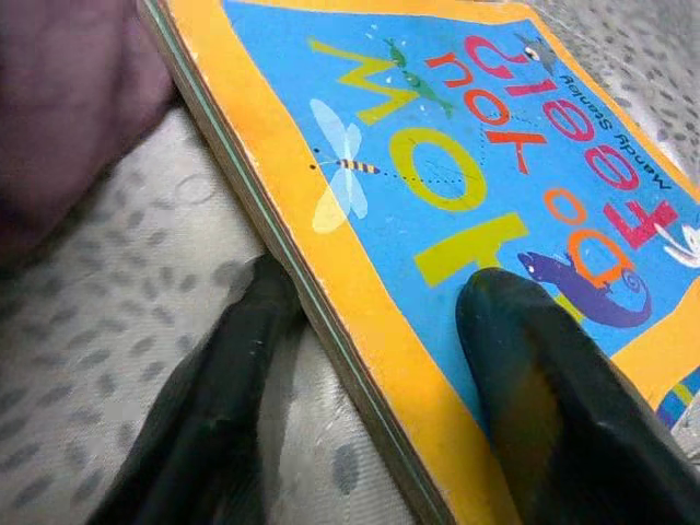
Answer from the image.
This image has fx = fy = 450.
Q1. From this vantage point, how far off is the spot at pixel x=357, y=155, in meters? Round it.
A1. 0.11 meters

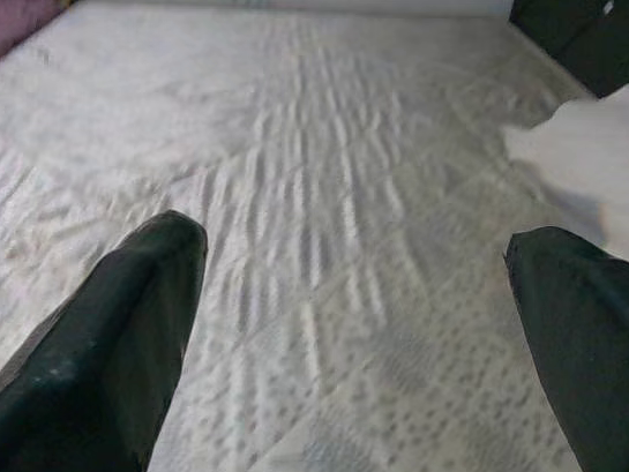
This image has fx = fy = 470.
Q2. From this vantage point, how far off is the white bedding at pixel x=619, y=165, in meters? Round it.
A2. 0.57 meters

